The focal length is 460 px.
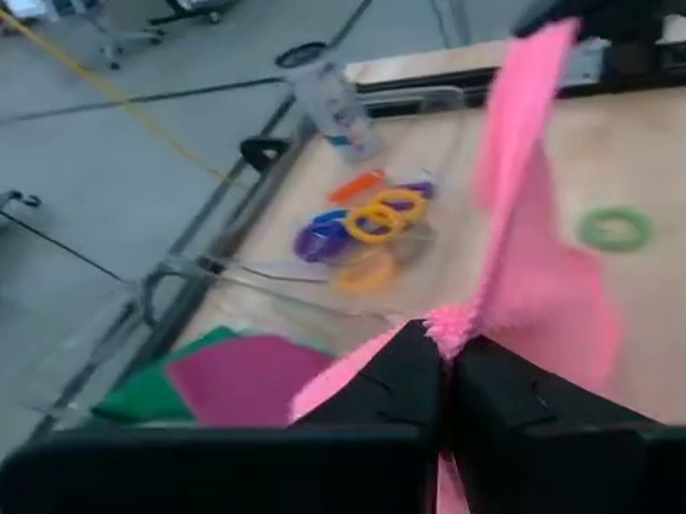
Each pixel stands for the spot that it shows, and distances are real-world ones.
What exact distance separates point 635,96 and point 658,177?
14.2 cm

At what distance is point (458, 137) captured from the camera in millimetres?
564

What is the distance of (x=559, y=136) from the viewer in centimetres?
48.4

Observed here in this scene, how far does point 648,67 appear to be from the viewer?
18.32 inches

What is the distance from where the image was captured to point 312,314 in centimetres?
48.1

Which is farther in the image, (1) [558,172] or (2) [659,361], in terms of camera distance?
(1) [558,172]

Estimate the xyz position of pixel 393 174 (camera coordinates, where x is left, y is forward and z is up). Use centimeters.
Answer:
(-6.3, 56.7, 10.1)

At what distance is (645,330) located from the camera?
0.313 metres

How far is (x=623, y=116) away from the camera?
0.465 meters

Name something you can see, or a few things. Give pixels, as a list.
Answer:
- green ring [616,227]

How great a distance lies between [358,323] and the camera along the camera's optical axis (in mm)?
446

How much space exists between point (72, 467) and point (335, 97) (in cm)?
57.0

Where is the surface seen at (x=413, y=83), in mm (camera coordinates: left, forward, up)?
(-101, 650, 245)

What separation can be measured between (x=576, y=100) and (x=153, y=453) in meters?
0.590

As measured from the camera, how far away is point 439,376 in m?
0.076

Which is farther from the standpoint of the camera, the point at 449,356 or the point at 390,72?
the point at 390,72

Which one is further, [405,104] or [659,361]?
[405,104]

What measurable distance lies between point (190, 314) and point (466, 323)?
1.657 feet
